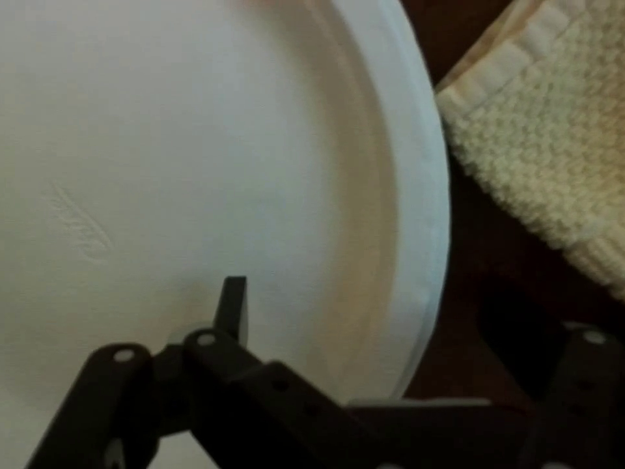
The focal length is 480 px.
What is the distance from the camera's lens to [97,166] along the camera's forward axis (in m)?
0.17

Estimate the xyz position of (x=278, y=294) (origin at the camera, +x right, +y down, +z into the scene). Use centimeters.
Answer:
(-1.2, 2.2, 17.2)

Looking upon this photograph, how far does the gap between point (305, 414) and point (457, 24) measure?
0.407 ft

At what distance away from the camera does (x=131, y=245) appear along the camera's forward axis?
174mm

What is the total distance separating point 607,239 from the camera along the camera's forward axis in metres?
0.14

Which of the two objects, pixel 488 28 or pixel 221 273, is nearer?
pixel 488 28

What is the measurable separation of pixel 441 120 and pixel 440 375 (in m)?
0.09

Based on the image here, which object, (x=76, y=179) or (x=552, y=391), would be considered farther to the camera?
(x=76, y=179)

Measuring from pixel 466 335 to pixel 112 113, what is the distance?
14.6cm

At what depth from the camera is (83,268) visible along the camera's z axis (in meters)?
0.18

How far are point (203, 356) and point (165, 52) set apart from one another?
10.3 centimetres

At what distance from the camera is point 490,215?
0.16m

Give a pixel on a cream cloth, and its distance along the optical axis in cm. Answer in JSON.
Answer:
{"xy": [588, 156], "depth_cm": 14.4}

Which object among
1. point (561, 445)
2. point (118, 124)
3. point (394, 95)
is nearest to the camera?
point (561, 445)

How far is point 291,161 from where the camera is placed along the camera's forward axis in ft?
0.52

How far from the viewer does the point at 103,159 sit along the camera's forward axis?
6.59 inches

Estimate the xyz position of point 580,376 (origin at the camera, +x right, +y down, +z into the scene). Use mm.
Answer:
(53, 28, 98)

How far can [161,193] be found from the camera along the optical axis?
0.550 feet
